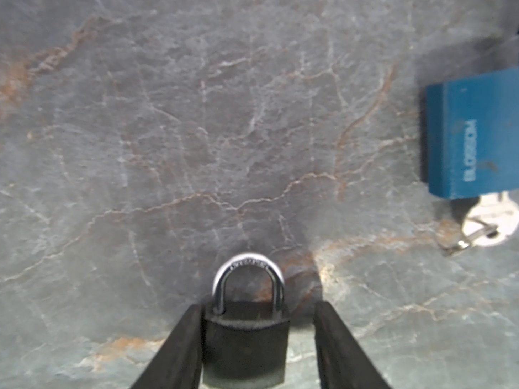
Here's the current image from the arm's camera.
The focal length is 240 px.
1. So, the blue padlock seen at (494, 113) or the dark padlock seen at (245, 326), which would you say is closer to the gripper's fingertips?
dark padlock
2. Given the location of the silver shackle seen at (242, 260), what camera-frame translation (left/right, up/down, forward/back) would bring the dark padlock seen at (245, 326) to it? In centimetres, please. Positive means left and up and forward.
[0.1, 1.9, 0.9]
